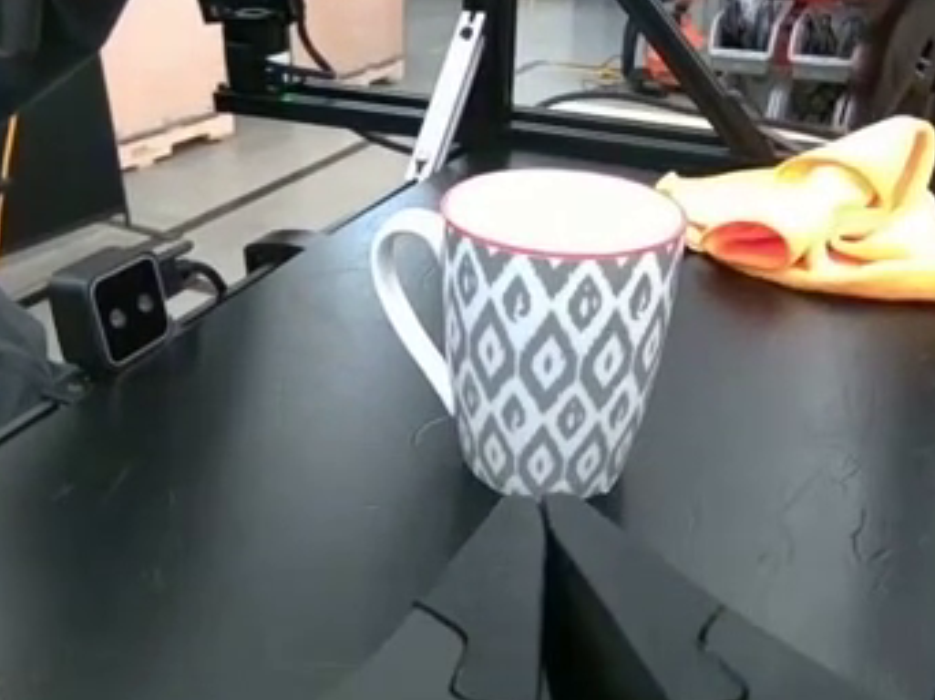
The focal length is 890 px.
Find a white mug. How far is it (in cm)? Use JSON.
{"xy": [550, 239], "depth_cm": 28.3}
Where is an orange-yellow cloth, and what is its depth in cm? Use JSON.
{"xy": [824, 225], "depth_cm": 52.1}
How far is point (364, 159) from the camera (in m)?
3.387
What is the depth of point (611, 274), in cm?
27.8
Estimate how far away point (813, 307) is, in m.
0.489
